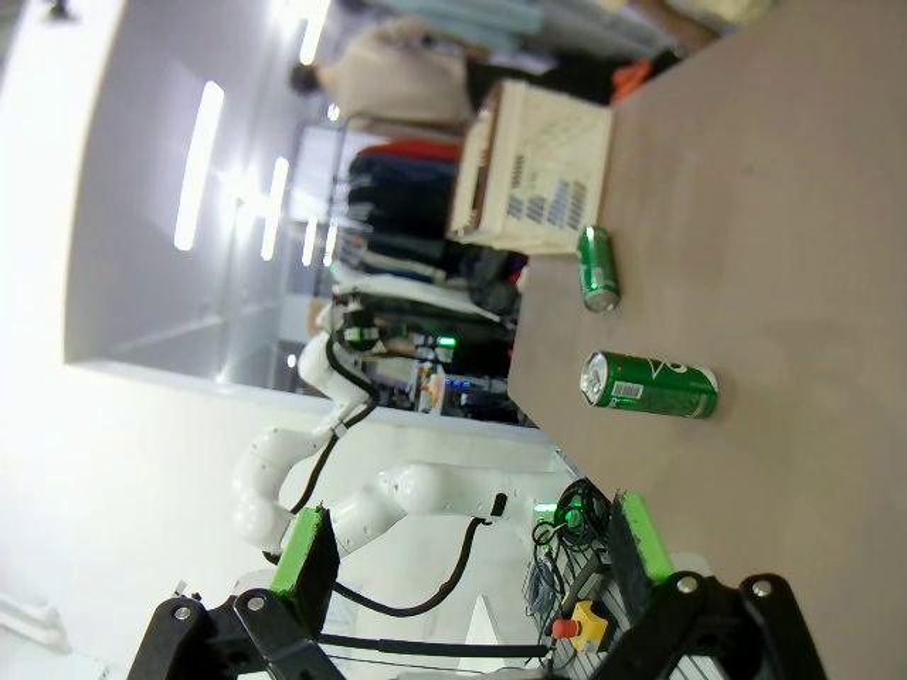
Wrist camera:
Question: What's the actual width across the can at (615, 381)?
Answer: 4.6 centimetres

